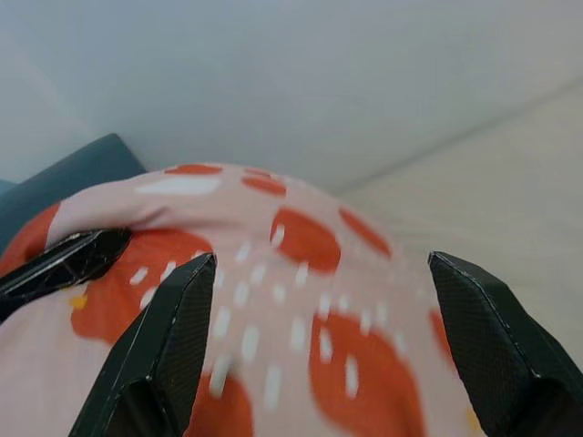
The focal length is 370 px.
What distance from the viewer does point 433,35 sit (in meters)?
0.823

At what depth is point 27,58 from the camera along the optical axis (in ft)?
2.726

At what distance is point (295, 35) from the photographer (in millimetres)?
820

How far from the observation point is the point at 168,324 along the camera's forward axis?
0.077 m

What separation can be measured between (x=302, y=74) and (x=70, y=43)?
0.530 m

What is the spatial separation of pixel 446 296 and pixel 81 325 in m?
0.171

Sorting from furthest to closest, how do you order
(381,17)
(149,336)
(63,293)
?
(381,17) → (63,293) → (149,336)

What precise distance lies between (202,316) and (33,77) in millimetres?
988

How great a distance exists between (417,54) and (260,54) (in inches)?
14.00

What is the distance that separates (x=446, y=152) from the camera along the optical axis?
0.926 metres

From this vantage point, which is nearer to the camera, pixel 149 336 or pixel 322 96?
pixel 149 336

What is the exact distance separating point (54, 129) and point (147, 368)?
3.135 ft

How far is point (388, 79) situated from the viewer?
85.6cm

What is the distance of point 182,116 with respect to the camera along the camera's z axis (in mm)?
885

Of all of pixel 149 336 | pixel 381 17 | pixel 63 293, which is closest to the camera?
pixel 149 336

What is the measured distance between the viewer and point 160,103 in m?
0.874

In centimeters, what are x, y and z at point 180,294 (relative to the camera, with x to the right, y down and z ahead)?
(-2.6, 1.9, 8.5)

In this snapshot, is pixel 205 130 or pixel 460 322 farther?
pixel 205 130

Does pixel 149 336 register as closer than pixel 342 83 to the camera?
Yes

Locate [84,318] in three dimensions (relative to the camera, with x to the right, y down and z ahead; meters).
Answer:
(-0.106, 0.053, 0.187)

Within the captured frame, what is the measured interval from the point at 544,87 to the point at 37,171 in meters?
1.161

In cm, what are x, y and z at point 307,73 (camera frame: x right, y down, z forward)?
(3.3, -32.3, 84.9)

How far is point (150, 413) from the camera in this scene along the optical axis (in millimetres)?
69
